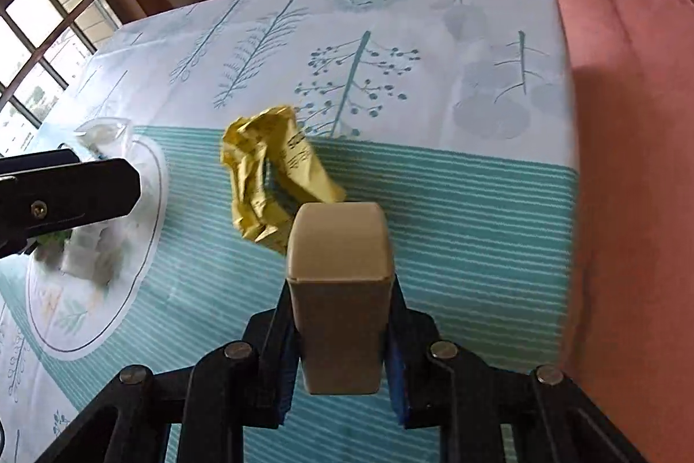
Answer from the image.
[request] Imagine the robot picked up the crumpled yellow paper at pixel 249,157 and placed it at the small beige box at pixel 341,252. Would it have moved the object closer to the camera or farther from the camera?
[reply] Closer.
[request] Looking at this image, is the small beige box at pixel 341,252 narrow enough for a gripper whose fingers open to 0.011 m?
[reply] No.
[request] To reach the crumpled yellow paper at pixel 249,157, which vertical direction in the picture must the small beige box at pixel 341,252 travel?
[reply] Up.
